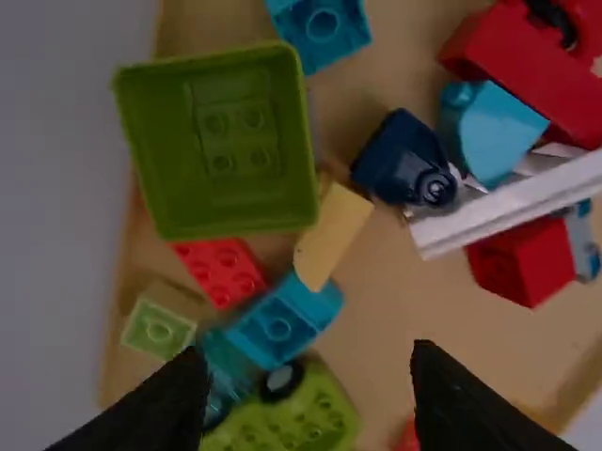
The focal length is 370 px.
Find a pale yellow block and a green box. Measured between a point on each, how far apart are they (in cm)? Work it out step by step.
Pale yellow block: pixel (321, 248), depth ~ 15.7 cm
Green box: pixel (216, 124), depth ~ 13.5 cm
Gap across the image ~ 6.1 cm
Depth gap = 15.7 - 13.5 = 2.2 cm
Distance = sqrt(gap across the image**2 + depth gap**2) = sqrt(6.1**2 + 2.2**2) = 6.5 cm
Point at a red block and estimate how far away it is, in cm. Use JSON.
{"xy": [222, 265], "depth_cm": 18.4}
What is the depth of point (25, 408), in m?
0.250
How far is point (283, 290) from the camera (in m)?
0.178
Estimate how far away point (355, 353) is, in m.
0.213
